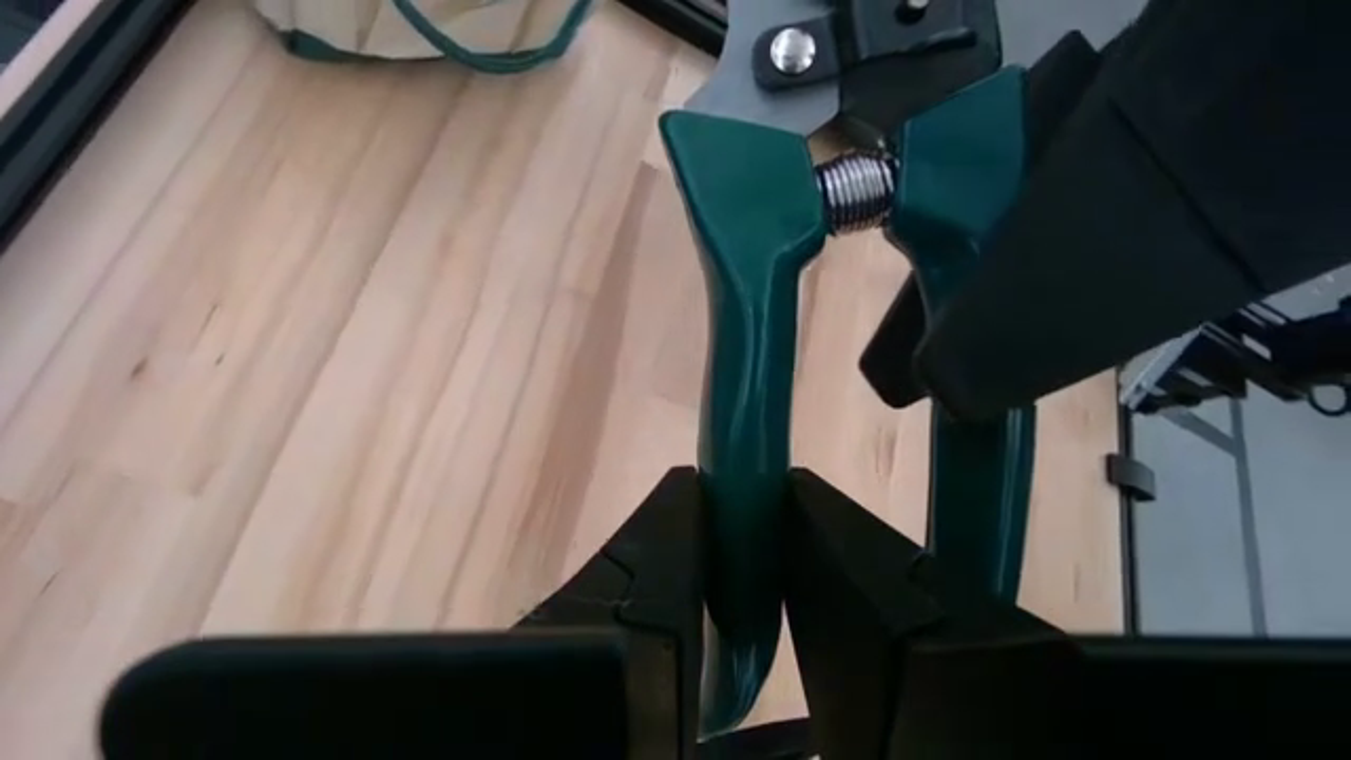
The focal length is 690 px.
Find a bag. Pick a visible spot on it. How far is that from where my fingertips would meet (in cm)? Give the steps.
Where the fingertips would meet: at (744, 505), depth ~ 11.0 cm
Bag: at (499, 34), depth ~ 37.3 cm
Forward = object depth - fingertip depth = 37.3 - 11.0 = 26.3 cm
Right of the fingertips ~ -11.0 cm
Down from the fingertips ~ -21.2 cm
Straight-line distance = sqrt(forward**2 + right**2 + down**2) = sqrt(26.3**2 + (-11.0)**2 + (-21.2)**2) = 35.5 cm
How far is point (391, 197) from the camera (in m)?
0.371
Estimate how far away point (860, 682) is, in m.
0.068
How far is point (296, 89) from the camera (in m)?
0.364
